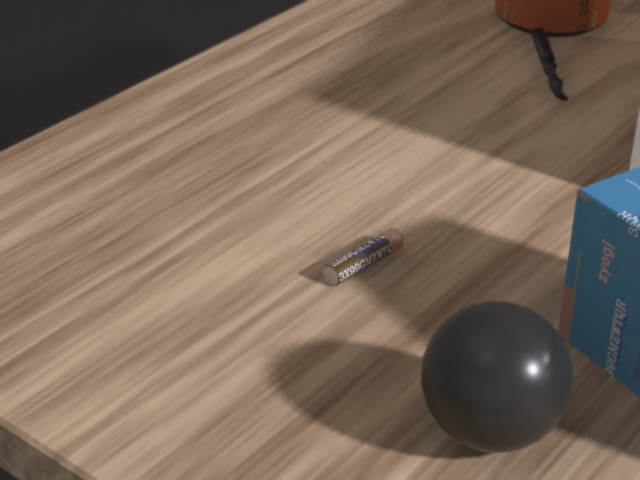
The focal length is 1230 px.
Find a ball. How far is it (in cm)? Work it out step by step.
Location: (497, 376)
Edges: (421, 377), (572, 377)
Span in the image = 572 - 421 = 151 px
Real span ≈ 5.5 cm
Depth = focal length · real span / span in the image = 1230 · 5.5 / 151 = 44.8 cm
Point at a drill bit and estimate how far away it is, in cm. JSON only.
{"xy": [548, 62], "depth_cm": 73.8}
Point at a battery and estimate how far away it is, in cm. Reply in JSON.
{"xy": [363, 256], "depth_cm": 56.4}
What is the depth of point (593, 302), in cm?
50.2
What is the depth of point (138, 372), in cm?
50.9
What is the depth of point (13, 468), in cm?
49.6
